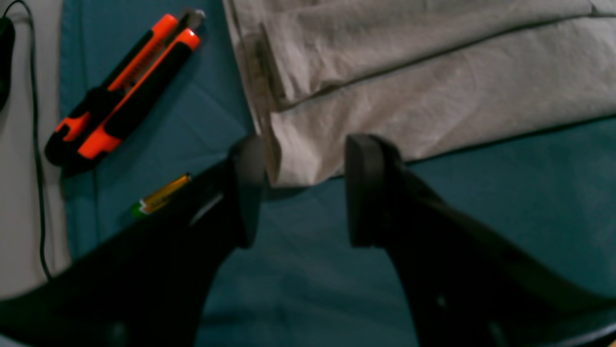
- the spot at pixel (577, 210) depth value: 182 mm
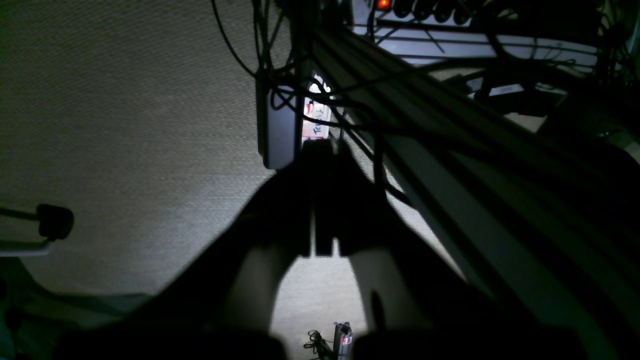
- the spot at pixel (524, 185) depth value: 115 mm
